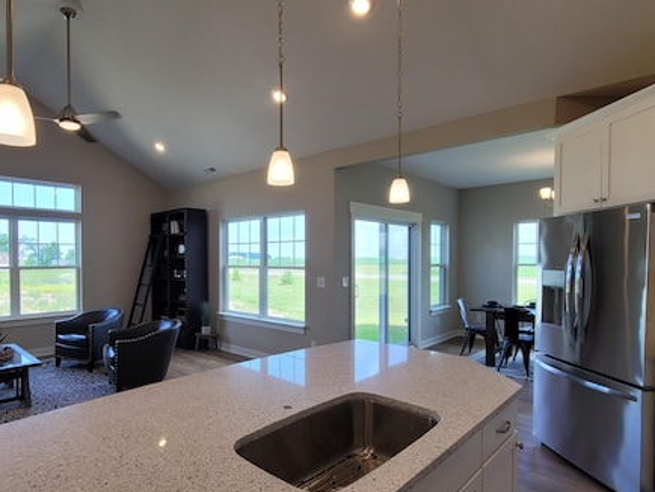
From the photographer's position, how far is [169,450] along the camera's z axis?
1104 millimetres

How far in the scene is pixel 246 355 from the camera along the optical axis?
5808 millimetres

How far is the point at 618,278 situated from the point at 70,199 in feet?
21.6

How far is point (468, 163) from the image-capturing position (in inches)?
240

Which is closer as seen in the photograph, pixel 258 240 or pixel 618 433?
pixel 618 433

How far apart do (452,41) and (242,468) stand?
3.26 meters

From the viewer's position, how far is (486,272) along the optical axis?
7.56 metres

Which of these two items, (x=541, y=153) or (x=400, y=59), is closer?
(x=400, y=59)

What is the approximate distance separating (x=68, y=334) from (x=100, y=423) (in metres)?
4.62

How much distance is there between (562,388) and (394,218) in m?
3.30

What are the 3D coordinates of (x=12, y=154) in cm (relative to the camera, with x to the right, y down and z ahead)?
(-436, -126, 522)

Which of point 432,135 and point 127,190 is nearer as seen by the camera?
point 432,135

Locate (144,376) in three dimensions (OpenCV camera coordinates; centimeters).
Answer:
(-180, 128, 372)

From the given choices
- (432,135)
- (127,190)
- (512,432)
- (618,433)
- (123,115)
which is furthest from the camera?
(127,190)

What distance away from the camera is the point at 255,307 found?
591 cm

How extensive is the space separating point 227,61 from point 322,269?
2482mm

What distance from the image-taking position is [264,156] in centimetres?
534

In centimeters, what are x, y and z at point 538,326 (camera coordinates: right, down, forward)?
(160, 65, 338)

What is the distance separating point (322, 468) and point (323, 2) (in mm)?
3098

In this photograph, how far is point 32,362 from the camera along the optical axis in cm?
341

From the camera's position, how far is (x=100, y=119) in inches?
149

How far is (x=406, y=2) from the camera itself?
3050 mm

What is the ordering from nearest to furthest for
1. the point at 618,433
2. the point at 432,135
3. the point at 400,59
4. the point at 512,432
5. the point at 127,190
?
the point at 512,432 → the point at 618,433 → the point at 400,59 → the point at 432,135 → the point at 127,190
